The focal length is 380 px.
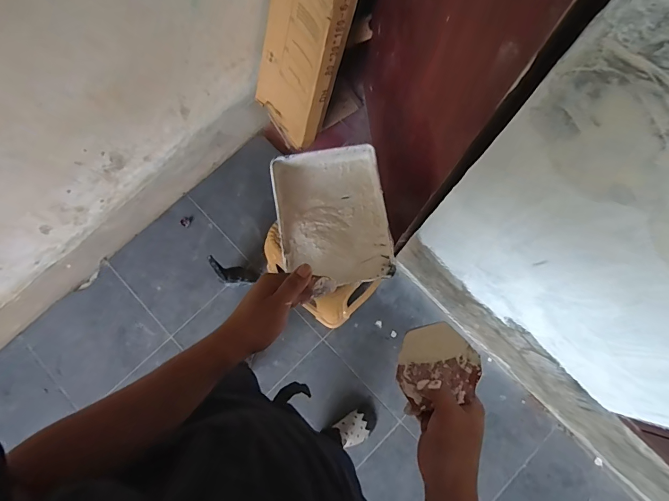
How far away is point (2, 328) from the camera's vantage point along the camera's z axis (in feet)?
4.55

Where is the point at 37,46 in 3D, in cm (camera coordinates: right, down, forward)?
(-71.7, -49.2, 91.3)

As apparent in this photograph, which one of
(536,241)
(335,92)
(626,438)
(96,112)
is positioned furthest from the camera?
(335,92)

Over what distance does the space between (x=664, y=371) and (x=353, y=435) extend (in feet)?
2.95

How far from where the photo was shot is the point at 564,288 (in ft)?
2.32

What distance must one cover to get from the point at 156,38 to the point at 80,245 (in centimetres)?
82.9

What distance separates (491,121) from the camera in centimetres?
55.2

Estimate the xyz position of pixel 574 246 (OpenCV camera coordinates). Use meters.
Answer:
(0.386, -0.006, 0.607)

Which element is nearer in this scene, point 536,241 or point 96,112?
point 536,241

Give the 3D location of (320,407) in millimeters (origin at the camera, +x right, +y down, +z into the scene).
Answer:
(-49, 535, 1285)

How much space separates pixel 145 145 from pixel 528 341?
138.6 cm

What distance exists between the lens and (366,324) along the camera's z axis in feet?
4.49

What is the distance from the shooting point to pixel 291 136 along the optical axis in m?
1.54

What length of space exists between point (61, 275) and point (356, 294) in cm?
112.9

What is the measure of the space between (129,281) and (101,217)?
0.943 ft

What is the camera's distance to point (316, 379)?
4.321 ft

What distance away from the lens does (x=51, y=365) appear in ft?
4.40

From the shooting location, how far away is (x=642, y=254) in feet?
1.64

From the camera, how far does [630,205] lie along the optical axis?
46.2 cm

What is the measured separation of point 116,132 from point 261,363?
0.92 meters

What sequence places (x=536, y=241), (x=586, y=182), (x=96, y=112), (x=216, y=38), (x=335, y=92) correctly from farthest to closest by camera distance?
1. (x=335, y=92)
2. (x=216, y=38)
3. (x=96, y=112)
4. (x=536, y=241)
5. (x=586, y=182)

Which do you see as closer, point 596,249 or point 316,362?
point 596,249

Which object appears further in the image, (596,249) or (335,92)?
(335,92)
